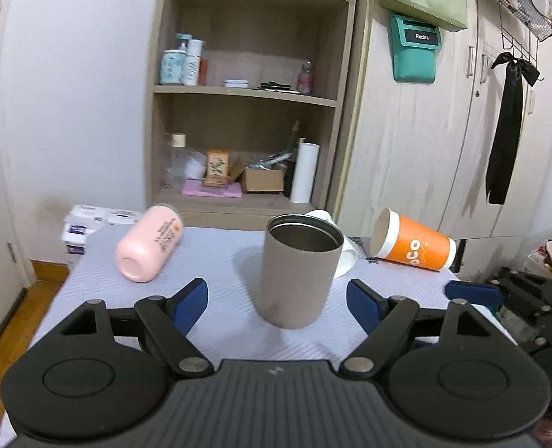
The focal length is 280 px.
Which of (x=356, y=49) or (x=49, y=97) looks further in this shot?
(x=49, y=97)

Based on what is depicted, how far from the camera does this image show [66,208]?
3.255 feet

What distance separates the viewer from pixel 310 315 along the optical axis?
0.278 meters

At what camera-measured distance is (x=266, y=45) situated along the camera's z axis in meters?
0.793

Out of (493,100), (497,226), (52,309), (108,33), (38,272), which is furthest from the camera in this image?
(38,272)

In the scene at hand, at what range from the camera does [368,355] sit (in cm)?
6.3

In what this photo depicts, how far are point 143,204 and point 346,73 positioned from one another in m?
0.890

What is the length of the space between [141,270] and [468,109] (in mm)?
894

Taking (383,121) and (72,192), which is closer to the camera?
(383,121)

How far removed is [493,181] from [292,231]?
2.466 feet

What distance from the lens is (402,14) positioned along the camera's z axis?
48.5 centimetres

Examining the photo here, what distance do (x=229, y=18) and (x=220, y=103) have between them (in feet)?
0.988

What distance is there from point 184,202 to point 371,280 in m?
0.544

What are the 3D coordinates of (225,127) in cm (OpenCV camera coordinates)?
(-17.0, -32.6, 90.3)

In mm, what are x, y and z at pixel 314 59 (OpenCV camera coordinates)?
(129, -548, 817)

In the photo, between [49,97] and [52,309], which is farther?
[49,97]

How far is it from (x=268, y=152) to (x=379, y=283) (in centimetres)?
69.5

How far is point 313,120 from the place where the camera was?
825 mm

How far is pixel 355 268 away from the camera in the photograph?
1.329 ft

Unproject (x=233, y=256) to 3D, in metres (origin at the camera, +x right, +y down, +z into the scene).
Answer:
(-0.060, 0.045, 0.393)

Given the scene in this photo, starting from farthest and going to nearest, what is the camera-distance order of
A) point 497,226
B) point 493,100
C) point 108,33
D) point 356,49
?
point 497,226 → point 108,33 → point 493,100 → point 356,49

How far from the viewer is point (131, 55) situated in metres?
0.793

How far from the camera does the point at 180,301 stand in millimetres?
108
